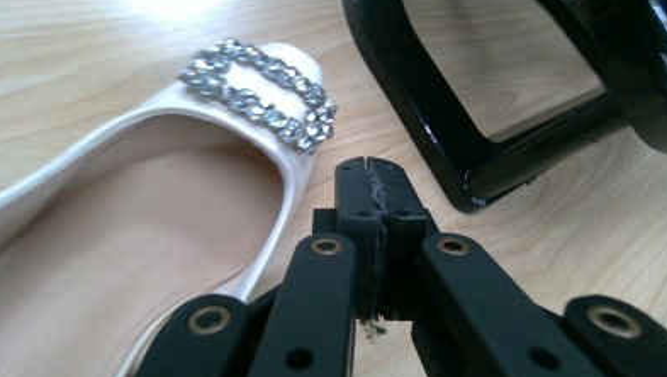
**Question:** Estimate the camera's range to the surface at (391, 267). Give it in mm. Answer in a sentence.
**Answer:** The range from the camera to the surface at (391, 267) is 85 millimetres.

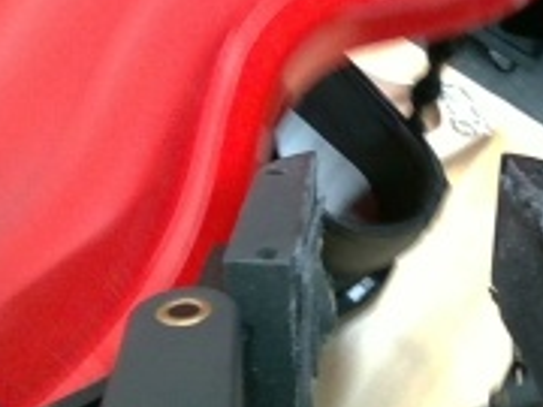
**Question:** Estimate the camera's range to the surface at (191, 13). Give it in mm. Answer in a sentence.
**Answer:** The range from the camera to the surface at (191, 13) is 183 millimetres.

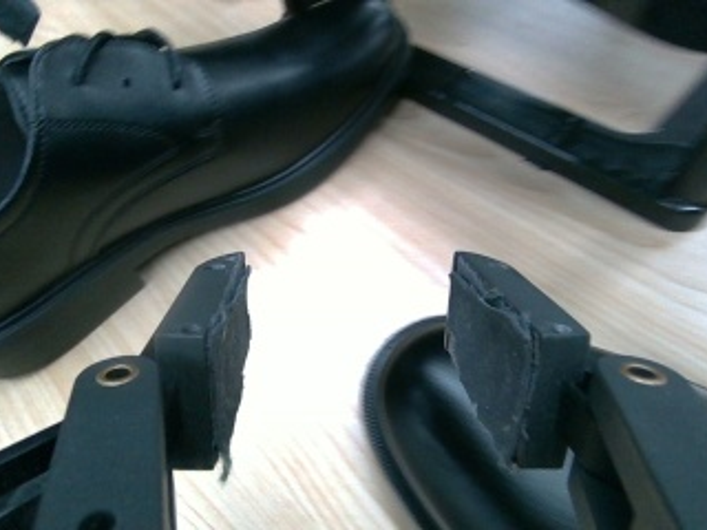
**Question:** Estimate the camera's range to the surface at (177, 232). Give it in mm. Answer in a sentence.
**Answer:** The range from the camera to the surface at (177, 232) is 227 millimetres.

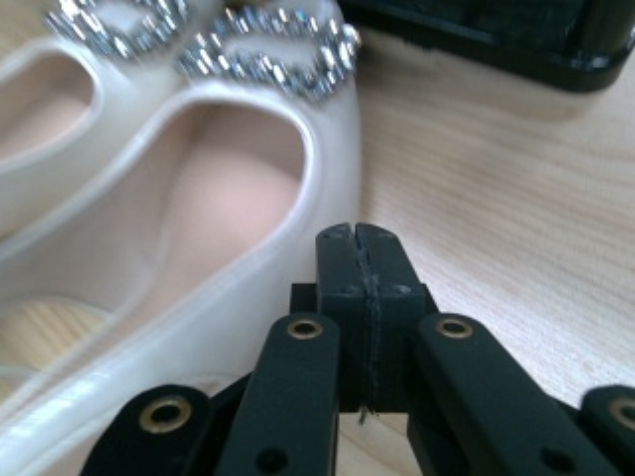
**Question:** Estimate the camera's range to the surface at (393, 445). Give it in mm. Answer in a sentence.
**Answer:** The range from the camera to the surface at (393, 445) is 127 millimetres.

